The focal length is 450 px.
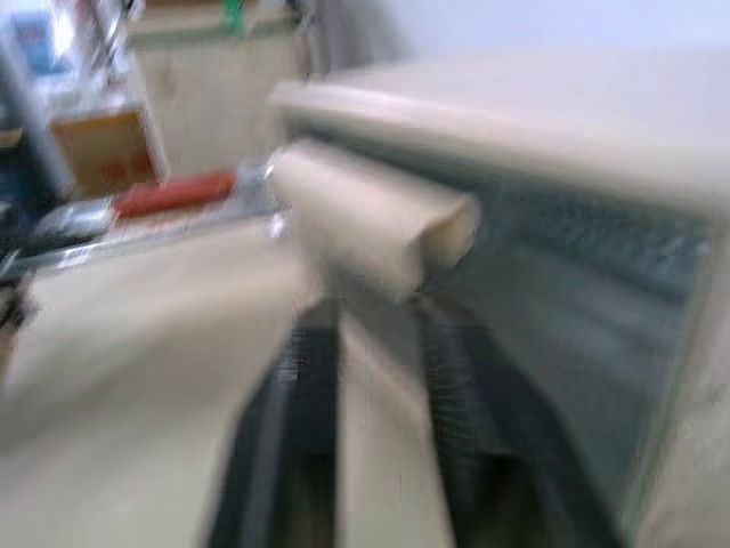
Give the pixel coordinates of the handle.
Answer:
[370,218]

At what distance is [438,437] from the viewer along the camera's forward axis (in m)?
0.072

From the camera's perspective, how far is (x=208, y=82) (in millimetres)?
832
